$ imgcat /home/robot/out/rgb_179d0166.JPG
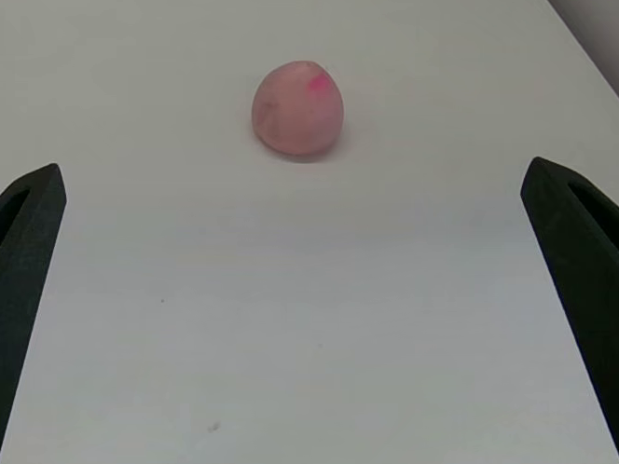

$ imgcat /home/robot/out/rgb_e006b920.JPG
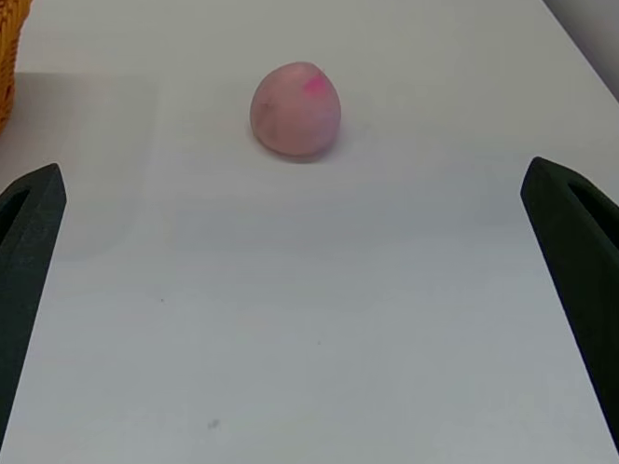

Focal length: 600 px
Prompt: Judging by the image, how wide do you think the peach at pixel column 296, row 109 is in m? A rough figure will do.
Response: The width of the peach at pixel column 296, row 109 is 0.06 metres.

